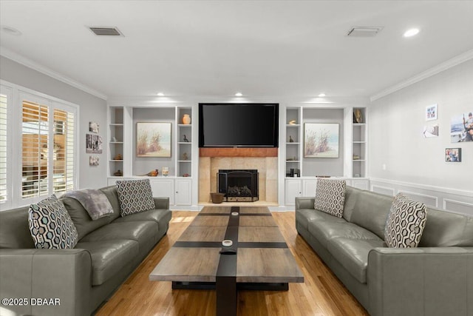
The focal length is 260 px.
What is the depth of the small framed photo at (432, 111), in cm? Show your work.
Opposite edges: (431, 104), (431, 120)
Real size ≈ 24.5 cm
Size in the image = 120 - 104 = 16 px
Distance from the camera = focal length × real size / size in the image = 260 × 24.5 / 16 = 398.1 cm
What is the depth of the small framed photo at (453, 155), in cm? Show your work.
Opposite edges: (444, 155), (461, 155)
Real size ≈ 23.2 cm
Size in the image = 461 - 444 = 17 px
Distance from the camera = focal length × real size / size in the image = 260 × 23.2 / 17 = 354.8 cm
